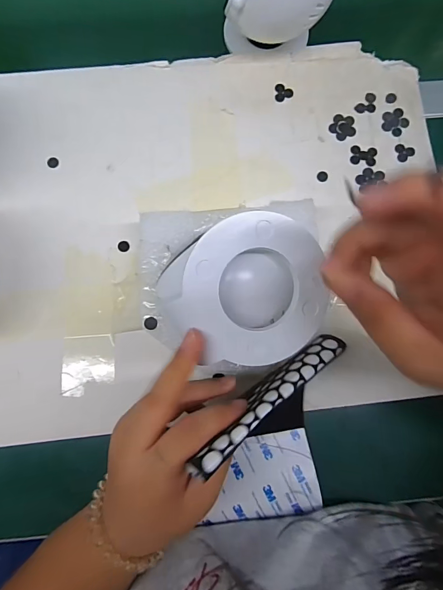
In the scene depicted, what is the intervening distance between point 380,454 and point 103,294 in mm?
335

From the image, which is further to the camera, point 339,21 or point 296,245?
point 339,21

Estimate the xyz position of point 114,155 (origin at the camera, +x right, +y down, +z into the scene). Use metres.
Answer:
(-0.102, -0.133, 0.340)

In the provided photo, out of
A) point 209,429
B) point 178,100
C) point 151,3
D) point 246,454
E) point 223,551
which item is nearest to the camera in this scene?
point 209,429

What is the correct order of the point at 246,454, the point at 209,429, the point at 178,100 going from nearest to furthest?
the point at 209,429 → the point at 246,454 → the point at 178,100

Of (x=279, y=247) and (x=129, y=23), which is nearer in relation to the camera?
(x=279, y=247)

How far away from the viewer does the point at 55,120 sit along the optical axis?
34.1 cm

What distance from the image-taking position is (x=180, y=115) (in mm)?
346

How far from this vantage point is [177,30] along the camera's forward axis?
3.485 feet

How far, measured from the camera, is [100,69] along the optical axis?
344mm

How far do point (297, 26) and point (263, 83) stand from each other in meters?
0.06

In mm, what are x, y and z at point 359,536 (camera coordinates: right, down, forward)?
(96, 168, 248)

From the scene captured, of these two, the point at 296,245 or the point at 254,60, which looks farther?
the point at 254,60

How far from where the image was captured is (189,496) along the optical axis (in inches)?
8.13

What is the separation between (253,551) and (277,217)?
0.732 ft

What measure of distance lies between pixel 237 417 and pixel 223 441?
1.7cm

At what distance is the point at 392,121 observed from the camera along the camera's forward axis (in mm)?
353

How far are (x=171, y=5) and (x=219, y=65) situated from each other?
90.7 cm

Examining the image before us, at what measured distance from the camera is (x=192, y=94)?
13.75 inches

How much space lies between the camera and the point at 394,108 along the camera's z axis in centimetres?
35.4

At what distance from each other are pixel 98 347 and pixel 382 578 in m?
0.26

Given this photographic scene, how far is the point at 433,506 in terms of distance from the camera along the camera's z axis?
0.28m

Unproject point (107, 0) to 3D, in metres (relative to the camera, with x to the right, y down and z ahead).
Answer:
(-0.320, -0.829, 1.004)
